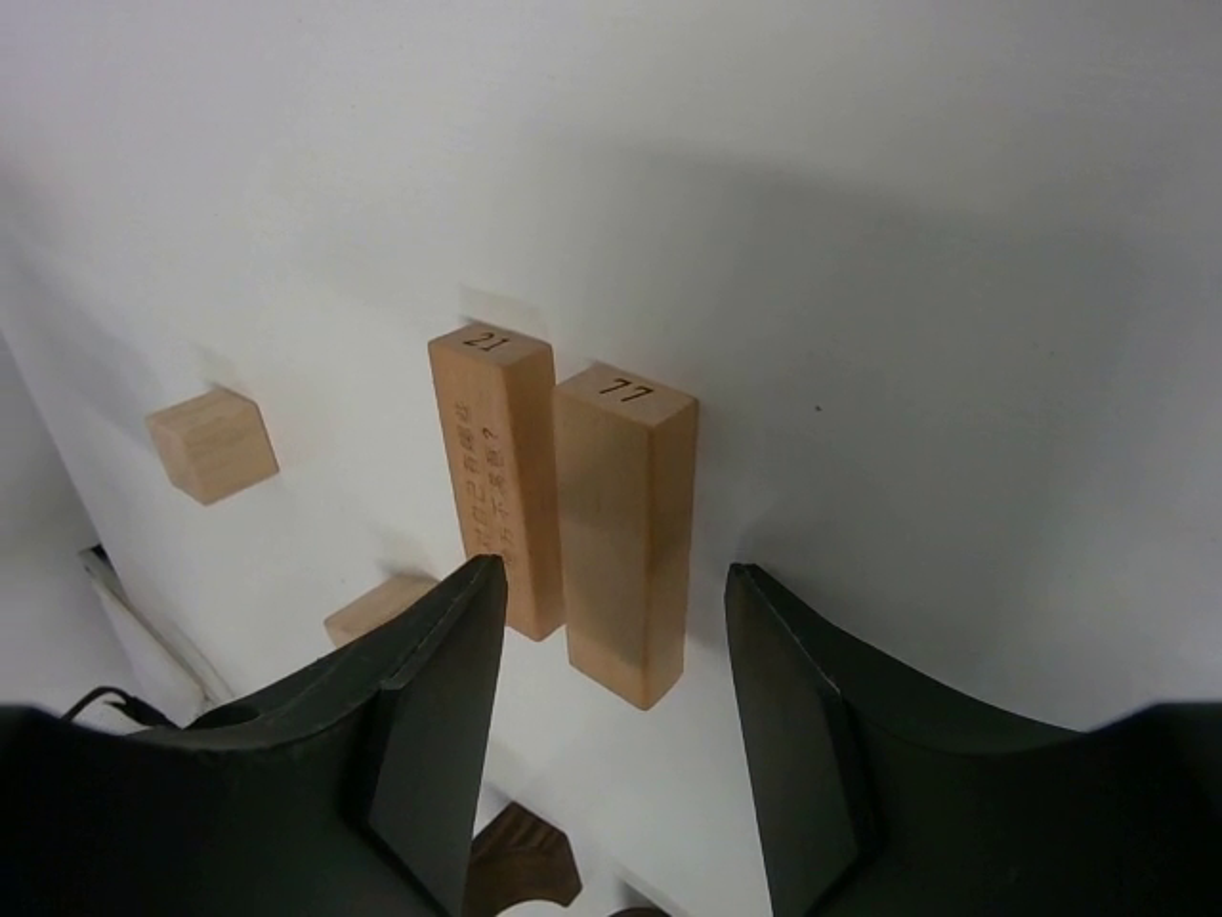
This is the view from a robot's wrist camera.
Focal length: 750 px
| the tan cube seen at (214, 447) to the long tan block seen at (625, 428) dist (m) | 0.200 |
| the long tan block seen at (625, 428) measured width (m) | 0.027 |
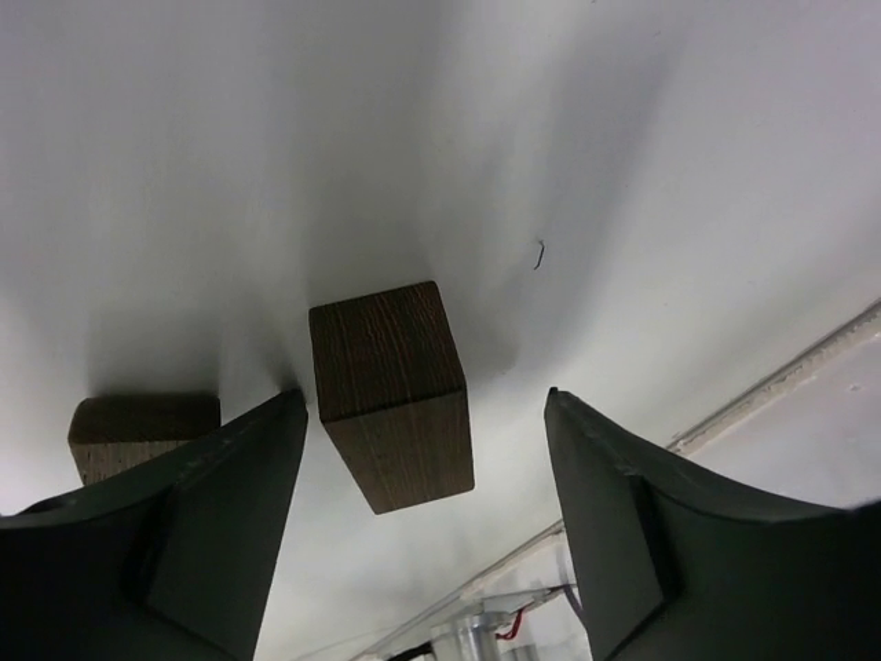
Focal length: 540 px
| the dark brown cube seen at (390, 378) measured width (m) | 0.029 |
